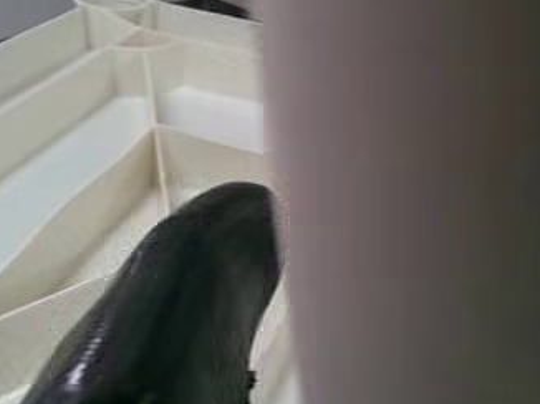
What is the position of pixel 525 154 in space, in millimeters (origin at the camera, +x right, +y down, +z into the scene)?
(23, -4, 58)

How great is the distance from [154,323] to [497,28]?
0.042m

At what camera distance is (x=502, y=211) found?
2.33 inches

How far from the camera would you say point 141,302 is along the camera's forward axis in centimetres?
6.9

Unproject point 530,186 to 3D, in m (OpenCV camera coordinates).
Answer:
(0.023, -0.001, 0.058)

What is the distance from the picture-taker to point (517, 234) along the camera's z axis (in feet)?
0.197

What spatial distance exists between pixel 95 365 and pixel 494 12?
0.155 feet

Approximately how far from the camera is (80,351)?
6.6 centimetres

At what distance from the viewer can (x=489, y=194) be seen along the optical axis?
60 mm

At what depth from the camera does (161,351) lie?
6.6 cm

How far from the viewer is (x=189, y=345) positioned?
68mm

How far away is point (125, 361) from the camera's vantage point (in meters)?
0.064

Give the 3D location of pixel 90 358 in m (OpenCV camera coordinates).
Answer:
(-0.016, 0.014, 0.065)

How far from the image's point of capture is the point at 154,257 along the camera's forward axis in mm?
75
